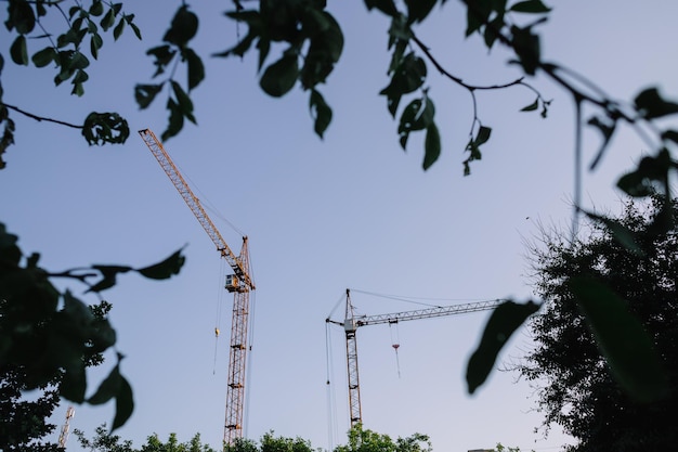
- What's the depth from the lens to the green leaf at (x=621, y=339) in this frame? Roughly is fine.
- 0.36 m
